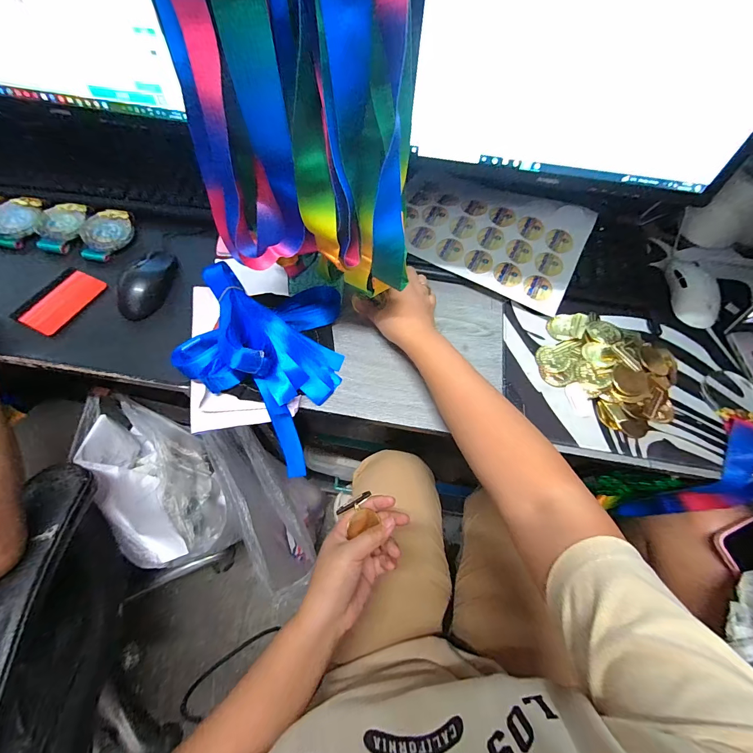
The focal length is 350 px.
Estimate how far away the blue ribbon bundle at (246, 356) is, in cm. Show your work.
Endpoints: (339, 293), (281, 449)
Real size ≈ 20.5 cm
Apparent size = √((339 − 281)² + (449 − 293)²) = 166 px
Distance from the camera = focal length × real size ÷ apparent size = 350 × 20.5 ÷ 166 = 43.2 cm
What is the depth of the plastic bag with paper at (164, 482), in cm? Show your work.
Endpoints: (106, 397), (196, 557)
Real size ≈ 30.7 cm
Apparent size = √((196 − 106)² + (557 − 397)²) = 184 px
Distance from the camera = focal length × real size ÷ apparent size = 350 × 30.7 ÷ 184 = 58.4 cm
